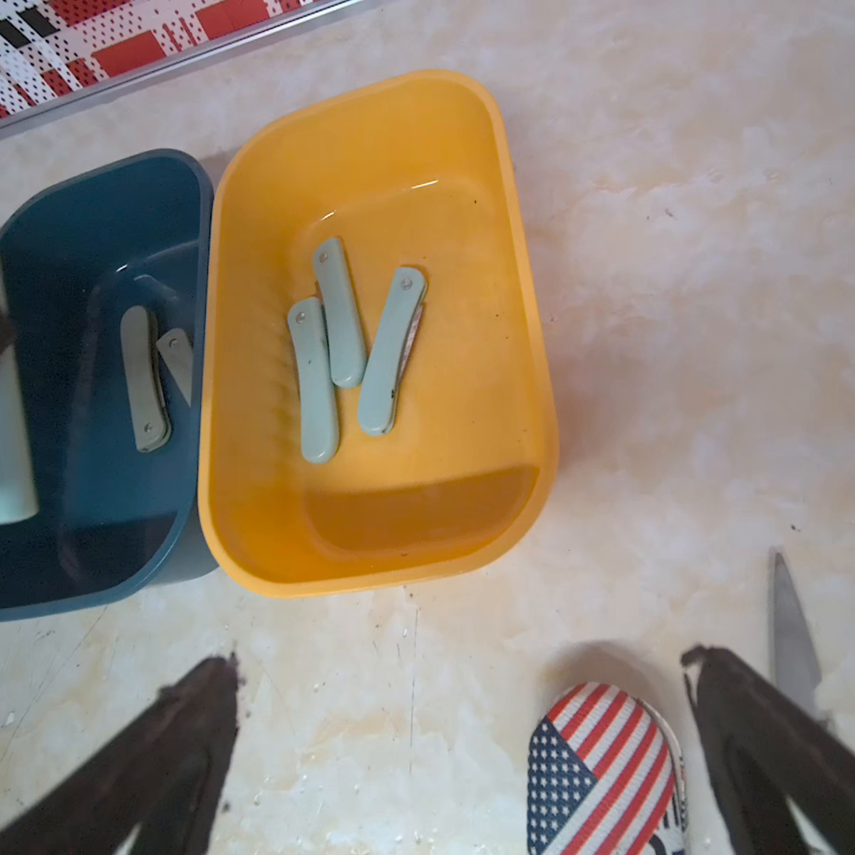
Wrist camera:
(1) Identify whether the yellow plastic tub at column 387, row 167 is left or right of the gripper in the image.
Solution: left
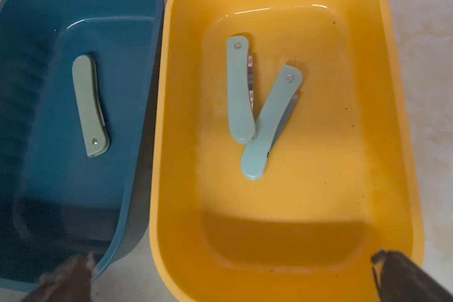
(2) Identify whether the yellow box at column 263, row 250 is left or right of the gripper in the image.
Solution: right
